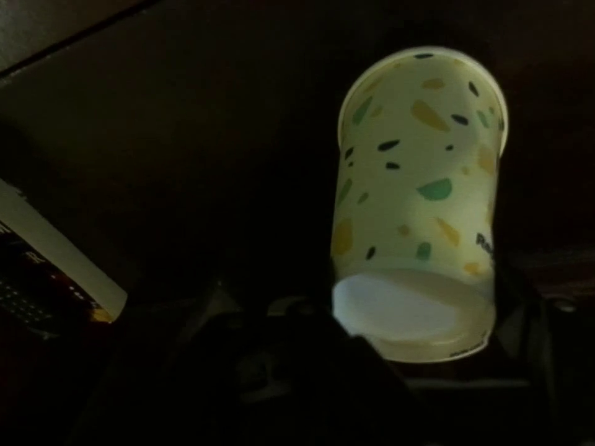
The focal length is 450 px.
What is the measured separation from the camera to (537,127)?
22.6 centimetres

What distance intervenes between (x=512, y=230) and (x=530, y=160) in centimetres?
5.6

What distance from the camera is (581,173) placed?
0.239m

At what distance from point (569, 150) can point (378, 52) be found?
114mm

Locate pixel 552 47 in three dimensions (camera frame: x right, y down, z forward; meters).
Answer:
(0.114, -0.079, 0.197)

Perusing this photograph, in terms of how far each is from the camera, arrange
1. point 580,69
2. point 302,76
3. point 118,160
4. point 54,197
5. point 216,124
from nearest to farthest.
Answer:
point 580,69
point 302,76
point 216,124
point 118,160
point 54,197

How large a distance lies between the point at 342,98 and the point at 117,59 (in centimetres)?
12.8

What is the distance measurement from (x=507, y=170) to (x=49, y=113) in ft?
0.938

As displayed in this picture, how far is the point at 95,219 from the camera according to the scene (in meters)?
0.379

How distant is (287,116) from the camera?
0.260 metres

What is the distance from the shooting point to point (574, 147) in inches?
9.01

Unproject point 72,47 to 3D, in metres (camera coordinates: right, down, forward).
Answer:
(-0.125, -0.098, 0.264)

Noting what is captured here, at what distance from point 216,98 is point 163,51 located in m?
0.036

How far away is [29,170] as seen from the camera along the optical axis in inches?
13.89

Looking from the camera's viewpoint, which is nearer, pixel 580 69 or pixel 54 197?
pixel 580 69

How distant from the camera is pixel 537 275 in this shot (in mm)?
292

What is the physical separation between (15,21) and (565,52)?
0.928 feet

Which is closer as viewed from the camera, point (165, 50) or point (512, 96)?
point (512, 96)

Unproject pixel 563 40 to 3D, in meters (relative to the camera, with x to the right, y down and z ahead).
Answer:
(0.117, -0.081, 0.194)

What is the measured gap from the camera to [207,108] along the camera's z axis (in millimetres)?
271

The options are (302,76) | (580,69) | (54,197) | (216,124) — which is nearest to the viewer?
(580,69)

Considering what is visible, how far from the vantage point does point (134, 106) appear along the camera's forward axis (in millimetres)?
283
